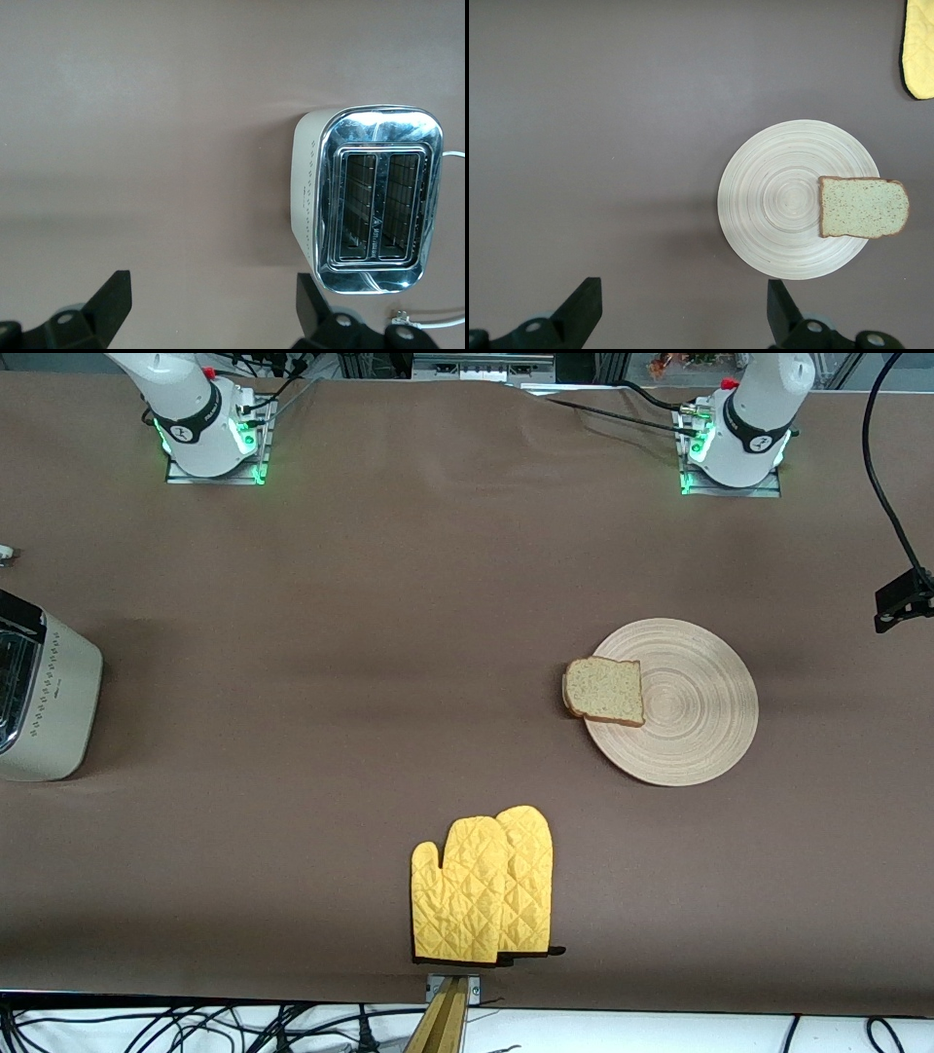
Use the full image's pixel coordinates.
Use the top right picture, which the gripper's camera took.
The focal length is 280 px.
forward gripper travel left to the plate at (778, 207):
38.0 cm
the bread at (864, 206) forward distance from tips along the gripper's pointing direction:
33.2 cm
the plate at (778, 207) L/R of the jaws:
right
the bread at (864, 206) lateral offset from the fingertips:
right 29.4 cm
